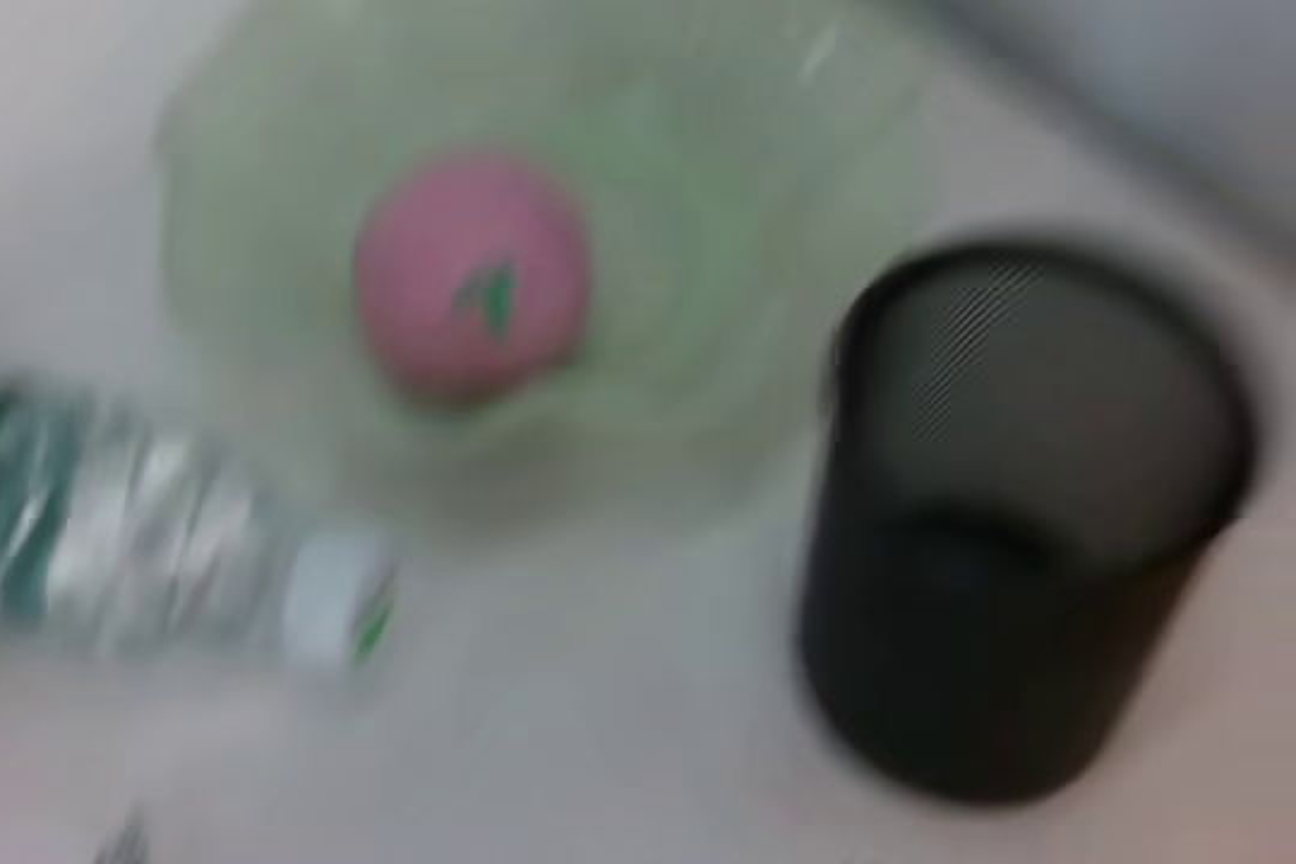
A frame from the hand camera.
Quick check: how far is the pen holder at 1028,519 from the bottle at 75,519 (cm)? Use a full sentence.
The distance separating the pen holder at 1028,519 and the bottle at 75,519 is roughly 22.4 centimeters.
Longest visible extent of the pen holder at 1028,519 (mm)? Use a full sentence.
At full length, the pen holder at 1028,519 measures close to 126 millimeters.
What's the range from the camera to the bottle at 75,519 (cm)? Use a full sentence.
The bottle at 75,519 has a depth from the camera of 34.7 centimeters.
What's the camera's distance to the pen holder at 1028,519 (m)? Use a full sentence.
The pen holder at 1028,519 sits 0.341 meters from the camera.
